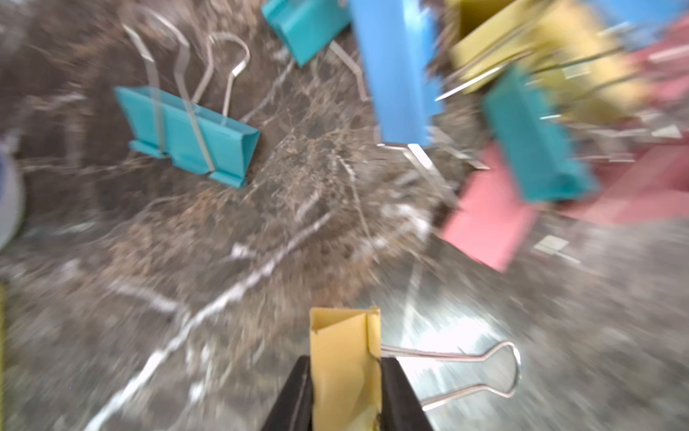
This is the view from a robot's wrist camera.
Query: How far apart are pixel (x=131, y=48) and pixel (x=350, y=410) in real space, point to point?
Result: The distance is about 0.166 meters.
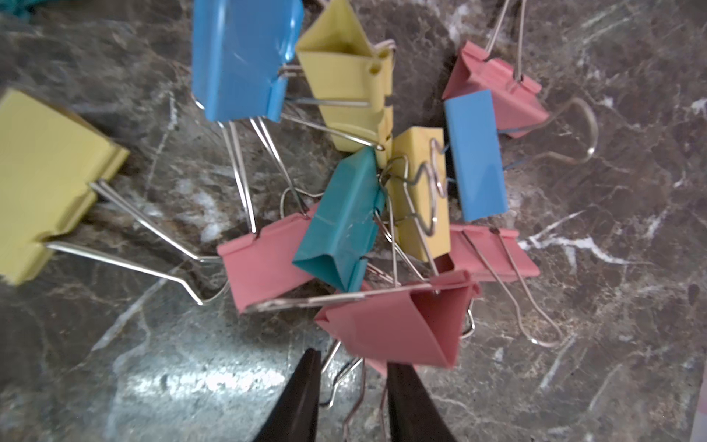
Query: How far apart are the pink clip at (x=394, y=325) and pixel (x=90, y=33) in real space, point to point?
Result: The distance is about 0.140 meters.
